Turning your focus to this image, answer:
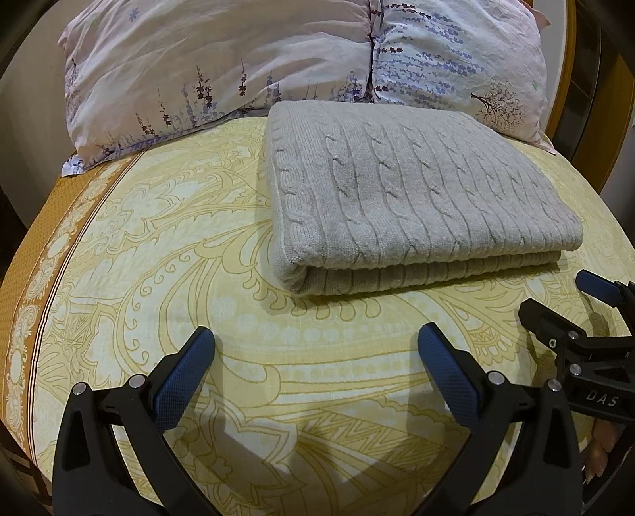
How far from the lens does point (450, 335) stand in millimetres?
106

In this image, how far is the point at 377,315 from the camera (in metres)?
0.12

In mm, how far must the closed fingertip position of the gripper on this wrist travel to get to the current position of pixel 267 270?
39

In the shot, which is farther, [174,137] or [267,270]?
[174,137]

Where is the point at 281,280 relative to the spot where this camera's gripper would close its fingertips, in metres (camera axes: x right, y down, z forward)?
(-0.015, -0.025, -0.025)

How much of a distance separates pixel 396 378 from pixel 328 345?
3.5 cm

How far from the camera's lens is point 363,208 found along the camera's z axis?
11.0 centimetres

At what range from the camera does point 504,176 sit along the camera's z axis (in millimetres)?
132

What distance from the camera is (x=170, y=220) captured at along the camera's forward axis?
6.19 inches

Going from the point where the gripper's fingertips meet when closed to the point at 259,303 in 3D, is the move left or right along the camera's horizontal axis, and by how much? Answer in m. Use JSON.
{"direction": "left", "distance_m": 0.028}

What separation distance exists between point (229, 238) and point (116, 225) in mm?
124

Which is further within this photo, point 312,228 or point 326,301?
point 326,301

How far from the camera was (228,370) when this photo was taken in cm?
9.7

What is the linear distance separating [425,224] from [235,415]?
12.2 cm

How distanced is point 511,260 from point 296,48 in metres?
0.33

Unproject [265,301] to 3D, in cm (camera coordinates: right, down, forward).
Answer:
(-2.6, 2.2, 12.0)

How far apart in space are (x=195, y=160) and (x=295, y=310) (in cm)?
20.0

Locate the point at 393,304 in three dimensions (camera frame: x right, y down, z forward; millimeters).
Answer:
(39, 24, 118)

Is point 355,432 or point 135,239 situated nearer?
point 355,432

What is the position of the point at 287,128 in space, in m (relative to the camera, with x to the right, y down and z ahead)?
(-0.018, -0.079, 0.135)

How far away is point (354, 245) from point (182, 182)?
6.91 inches

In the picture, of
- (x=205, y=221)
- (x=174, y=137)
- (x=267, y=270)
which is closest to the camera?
(x=267, y=270)

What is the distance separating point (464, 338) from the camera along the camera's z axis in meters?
0.10

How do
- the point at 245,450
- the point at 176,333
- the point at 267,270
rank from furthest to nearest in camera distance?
the point at 267,270, the point at 176,333, the point at 245,450

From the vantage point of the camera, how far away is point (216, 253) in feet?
0.46

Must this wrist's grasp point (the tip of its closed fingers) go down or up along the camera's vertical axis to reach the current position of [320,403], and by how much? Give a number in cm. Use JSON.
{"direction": "down", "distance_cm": 2.6}

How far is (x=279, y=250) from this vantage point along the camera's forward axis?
0.10 metres
